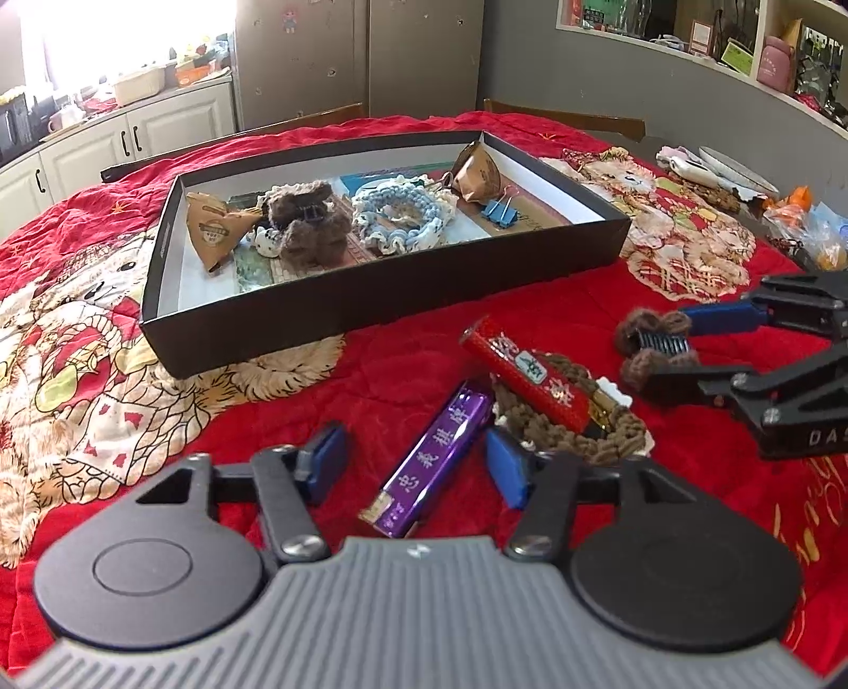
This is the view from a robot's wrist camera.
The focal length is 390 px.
Q: What distance is the purple box from the camera at? Tell me briefly.
A: 0.149 m, roughly.
Q: Do you know how wide the purple box is? Tell me briefly.
A: Looks like 0.018 m.
